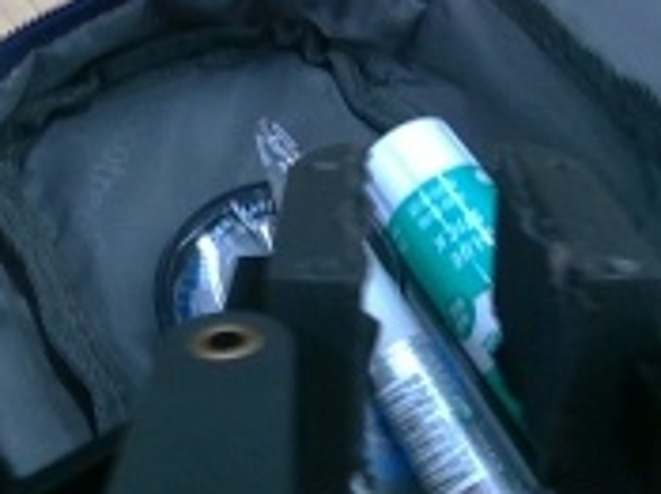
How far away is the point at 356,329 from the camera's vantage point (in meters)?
0.079

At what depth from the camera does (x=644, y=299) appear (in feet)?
0.244

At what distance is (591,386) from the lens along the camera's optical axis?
7.7cm

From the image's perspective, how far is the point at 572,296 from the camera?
75 millimetres

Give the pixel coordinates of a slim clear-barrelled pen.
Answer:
(455,461)

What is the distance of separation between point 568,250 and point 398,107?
0.126 m

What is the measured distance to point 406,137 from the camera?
0.167 metres

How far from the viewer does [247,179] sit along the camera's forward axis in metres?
0.186

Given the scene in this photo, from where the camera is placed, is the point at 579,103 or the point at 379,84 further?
the point at 379,84

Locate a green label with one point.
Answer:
[436,224]

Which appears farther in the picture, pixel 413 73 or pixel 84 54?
pixel 413 73

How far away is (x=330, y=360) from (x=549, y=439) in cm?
2.3

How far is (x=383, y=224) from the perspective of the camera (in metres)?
0.167

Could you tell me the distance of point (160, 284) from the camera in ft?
0.550

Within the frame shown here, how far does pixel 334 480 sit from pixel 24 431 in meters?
0.073

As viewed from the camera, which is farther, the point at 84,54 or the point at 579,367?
the point at 84,54

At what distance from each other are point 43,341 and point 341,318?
0.092m

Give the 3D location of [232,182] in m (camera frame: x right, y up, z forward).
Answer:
(-0.022, 0.015, 0.185)

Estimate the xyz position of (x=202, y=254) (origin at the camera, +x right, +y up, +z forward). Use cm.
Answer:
(-2.6, -0.1, 16.9)
